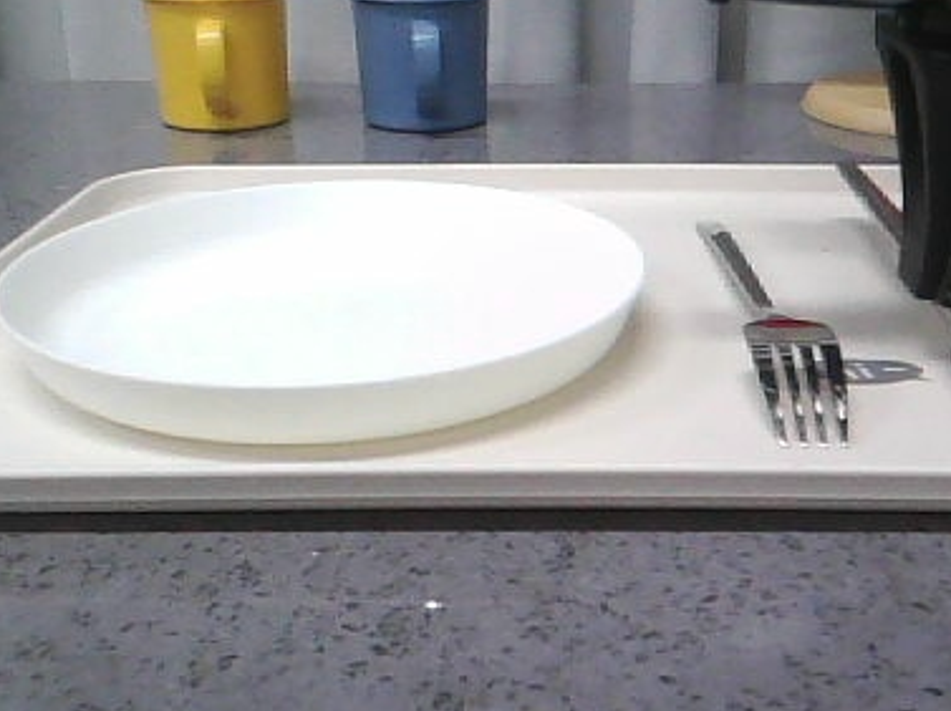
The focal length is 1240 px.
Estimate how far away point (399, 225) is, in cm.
44.6
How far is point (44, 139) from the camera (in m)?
0.861
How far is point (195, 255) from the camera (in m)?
0.422
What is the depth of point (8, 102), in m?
0.846
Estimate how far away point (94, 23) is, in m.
0.760
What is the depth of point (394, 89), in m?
0.627
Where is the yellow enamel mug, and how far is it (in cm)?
(220, 46), 60.6 cm
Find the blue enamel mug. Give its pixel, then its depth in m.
(425, 46), 0.600 m
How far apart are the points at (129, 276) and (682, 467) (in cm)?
22.4
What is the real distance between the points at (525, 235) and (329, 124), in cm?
39.2
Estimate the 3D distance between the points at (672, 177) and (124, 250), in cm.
21.5
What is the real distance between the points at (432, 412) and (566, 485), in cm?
4.7
